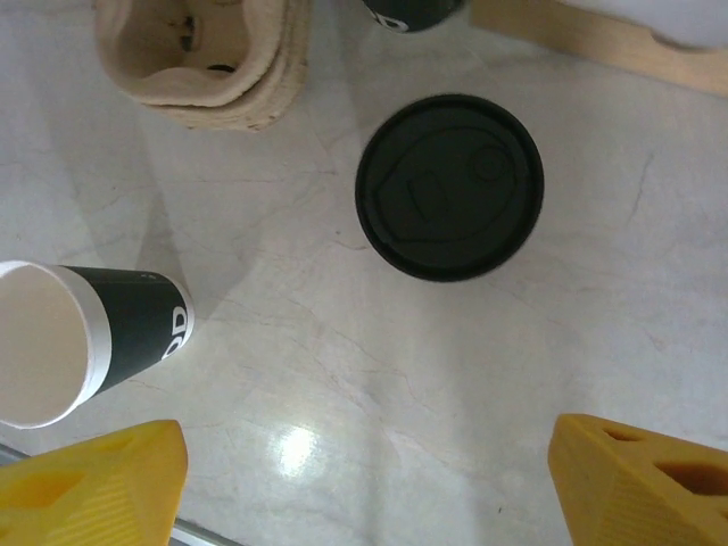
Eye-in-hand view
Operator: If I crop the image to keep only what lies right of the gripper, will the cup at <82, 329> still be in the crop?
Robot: No.
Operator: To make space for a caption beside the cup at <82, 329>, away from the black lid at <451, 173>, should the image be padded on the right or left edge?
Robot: Left.
